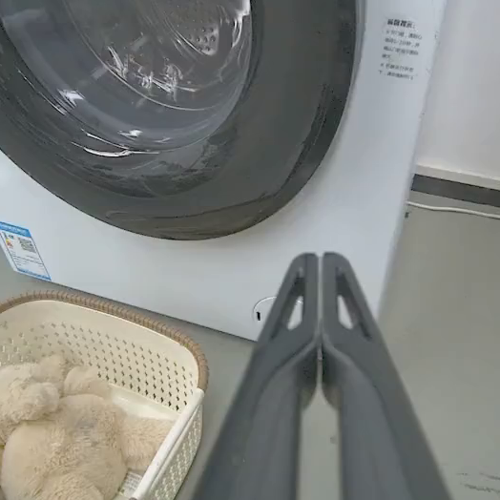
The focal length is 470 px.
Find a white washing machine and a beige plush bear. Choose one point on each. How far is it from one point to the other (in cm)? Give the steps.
White washing machine: pixel (173, 47), depth ≈ 48.7 cm
Beige plush bear: pixel (71, 455), depth ≈ 47.2 cm
Gap in the image plane ≈ 43.4 cm
Depth gap = 48.7 − 47.2 = 1.5 cm
Distance = √(gap in the image plane² + depth gap²) = √(43.4² + 1.5²) = 43.4 cm
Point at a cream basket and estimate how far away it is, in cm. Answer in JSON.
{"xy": [143, 355], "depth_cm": 58.7}
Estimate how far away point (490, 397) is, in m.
0.674
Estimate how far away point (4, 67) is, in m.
0.506
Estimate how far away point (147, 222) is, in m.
0.539
